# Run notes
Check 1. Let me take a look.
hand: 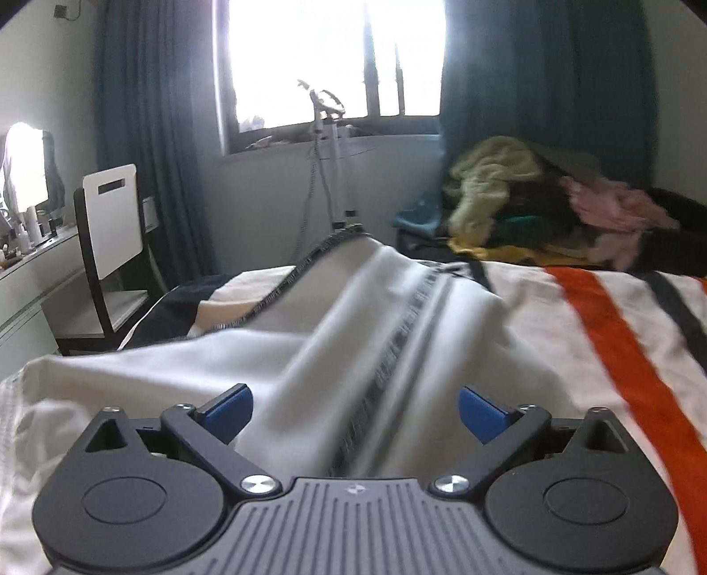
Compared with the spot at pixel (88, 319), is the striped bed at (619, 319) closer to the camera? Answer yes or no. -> Yes.
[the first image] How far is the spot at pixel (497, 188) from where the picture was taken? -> I'd say 115.1 centimeters.
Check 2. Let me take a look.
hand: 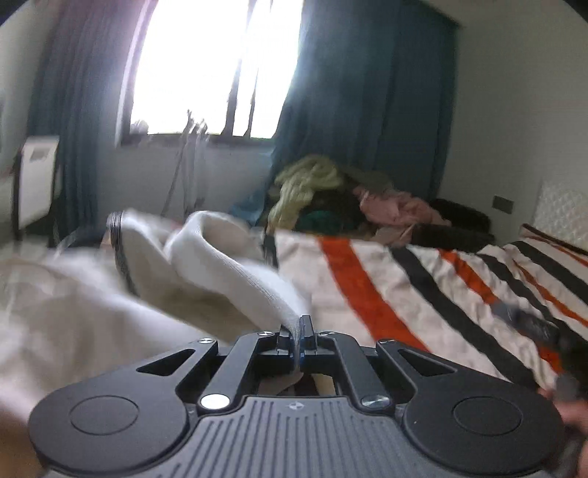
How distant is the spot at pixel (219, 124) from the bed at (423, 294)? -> Around 175.3 centimeters.
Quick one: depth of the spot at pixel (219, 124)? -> The spot at pixel (219, 124) sits about 175.2 centimeters away.
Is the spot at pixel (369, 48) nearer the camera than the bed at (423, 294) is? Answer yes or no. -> No.
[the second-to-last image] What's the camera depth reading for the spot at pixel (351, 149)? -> 153.5 centimeters or so.
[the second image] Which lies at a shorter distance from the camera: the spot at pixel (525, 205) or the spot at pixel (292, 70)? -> The spot at pixel (525, 205) is closest.
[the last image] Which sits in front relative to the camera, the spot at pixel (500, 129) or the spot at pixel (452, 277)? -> The spot at pixel (452, 277), I think.
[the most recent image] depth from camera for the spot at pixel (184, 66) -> Estimated at 153.6 centimeters.
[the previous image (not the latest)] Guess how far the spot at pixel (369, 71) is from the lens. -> Approximately 149.4 centimeters.
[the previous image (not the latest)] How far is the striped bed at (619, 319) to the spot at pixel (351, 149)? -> Estimated: 142.0 centimeters.
